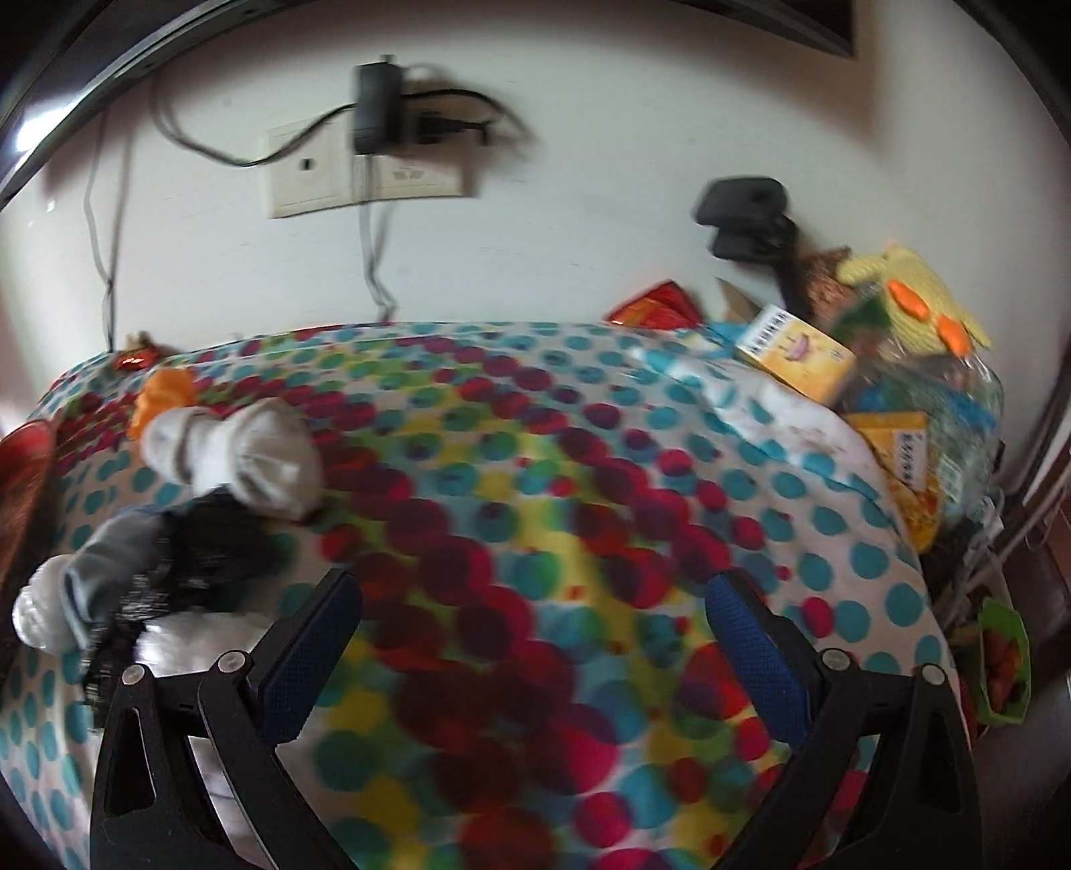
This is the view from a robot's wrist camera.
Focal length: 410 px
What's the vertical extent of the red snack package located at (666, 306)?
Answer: 4.2 centimeters
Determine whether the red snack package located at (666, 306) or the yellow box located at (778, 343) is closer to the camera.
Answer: the yellow box
